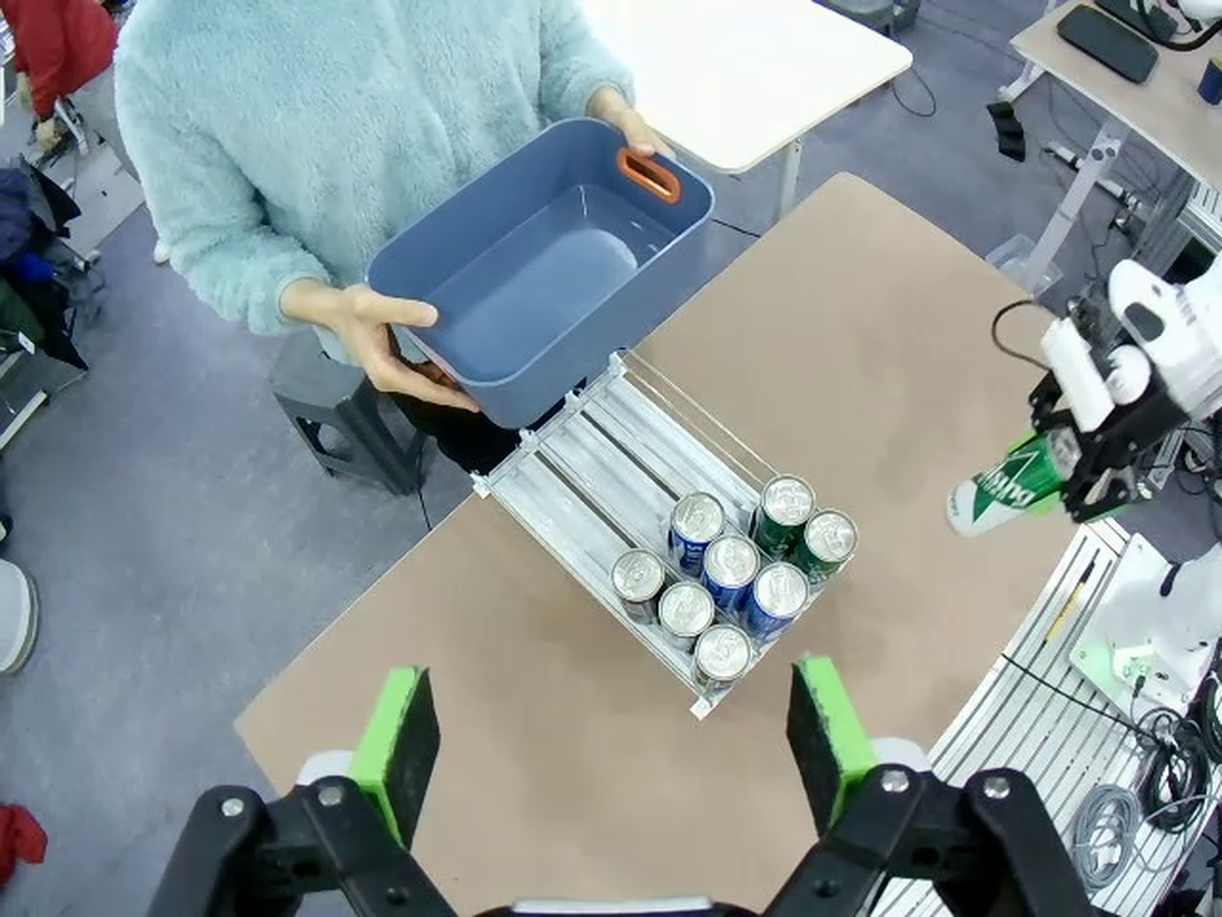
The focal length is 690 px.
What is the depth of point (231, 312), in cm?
62.7
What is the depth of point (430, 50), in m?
0.576
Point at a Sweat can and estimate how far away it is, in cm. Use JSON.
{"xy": [1037, 467], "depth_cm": 49.0}
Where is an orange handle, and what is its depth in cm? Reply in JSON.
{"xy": [642, 170], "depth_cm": 65.7}
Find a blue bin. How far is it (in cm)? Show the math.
Location: (562, 256)
Edge pixels: (429, 354), (684, 169)
Size in the image = √((684 - 429)² + (354 - 169)²) = 315 px
Physical size ≈ 30.5 cm
Distance from the camera = focal length × physical size / size in the image = 690 × 30.5 / 315 = 66.8 cm
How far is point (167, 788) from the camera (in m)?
1.473
